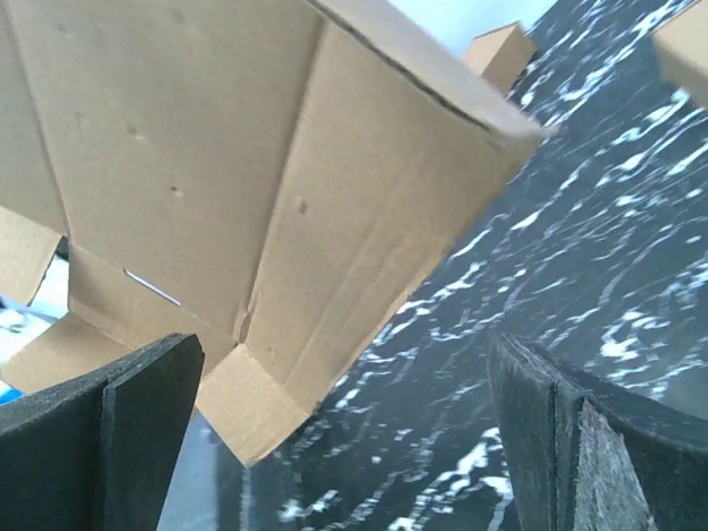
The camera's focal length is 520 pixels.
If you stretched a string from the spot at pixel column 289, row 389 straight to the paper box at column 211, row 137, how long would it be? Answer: 11.6 centimetres.
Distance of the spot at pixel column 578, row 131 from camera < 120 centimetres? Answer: Yes.
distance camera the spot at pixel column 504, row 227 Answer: 54.6 centimetres.
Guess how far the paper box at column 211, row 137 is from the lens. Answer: 14.0 centimetres.
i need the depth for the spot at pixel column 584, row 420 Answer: 8.8 centimetres.
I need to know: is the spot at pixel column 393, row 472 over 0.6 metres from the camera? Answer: No.
